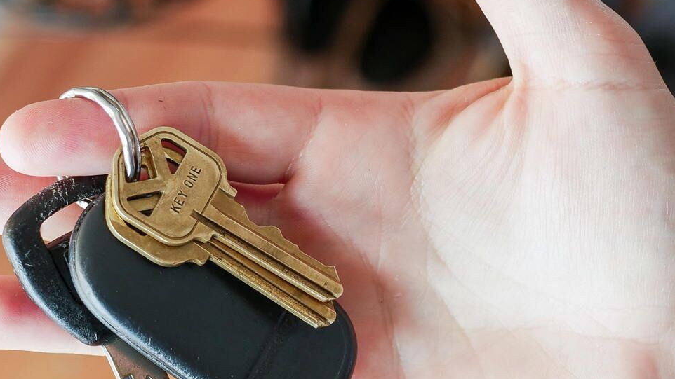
the gold colored key at (212, 225) est. width - 2 cm
the key ring at (118, 122) depth - 32 cm
length estimate for the gold colored key at (212, 225) - 5 cm
